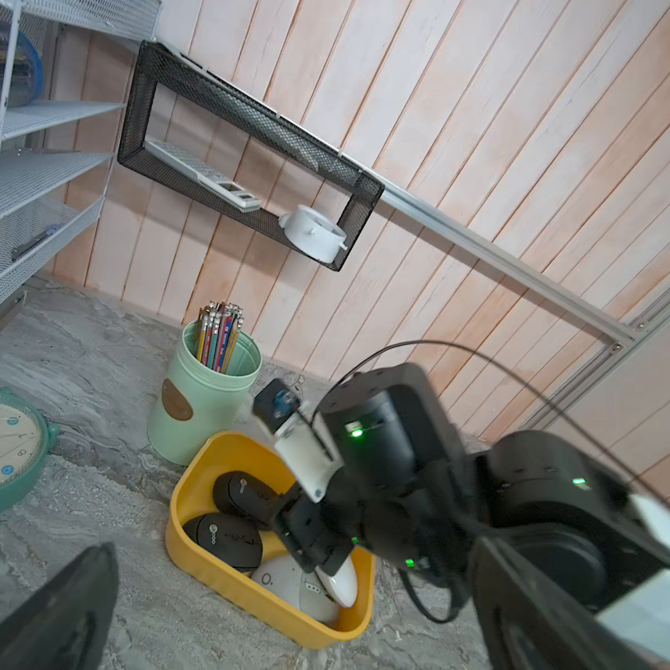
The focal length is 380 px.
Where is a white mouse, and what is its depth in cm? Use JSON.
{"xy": [282, 578], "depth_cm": 40.5}
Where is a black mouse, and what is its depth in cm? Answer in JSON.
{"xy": [223, 534], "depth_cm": 41.2}
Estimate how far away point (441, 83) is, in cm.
55.5
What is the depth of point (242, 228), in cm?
64.7
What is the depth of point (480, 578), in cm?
9.3
